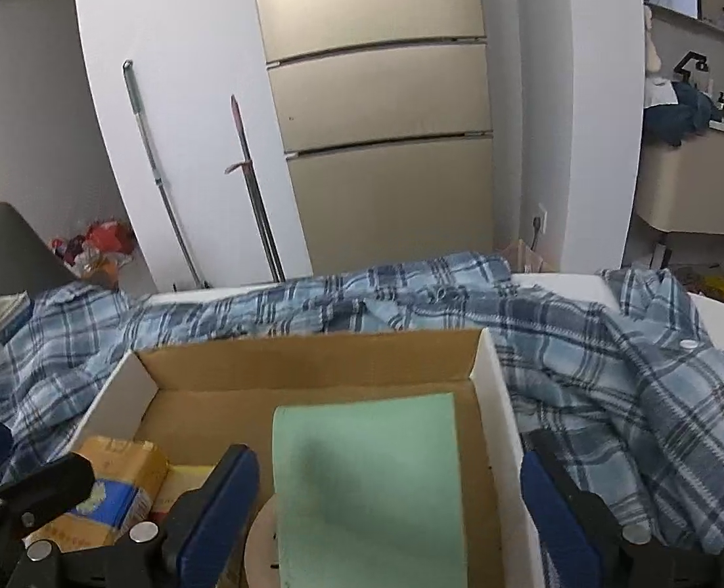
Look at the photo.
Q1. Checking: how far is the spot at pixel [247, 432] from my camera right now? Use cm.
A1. It's about 23 centimetres away.

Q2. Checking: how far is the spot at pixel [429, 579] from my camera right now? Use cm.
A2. It's about 11 centimetres away.

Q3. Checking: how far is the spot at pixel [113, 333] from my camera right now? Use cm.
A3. It's about 35 centimetres away.

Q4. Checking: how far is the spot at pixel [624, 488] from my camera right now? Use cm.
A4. It's about 15 centimetres away.

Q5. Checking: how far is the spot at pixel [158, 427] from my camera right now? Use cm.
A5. It's about 24 centimetres away.

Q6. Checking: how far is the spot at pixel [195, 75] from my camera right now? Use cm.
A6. It's about 129 centimetres away.

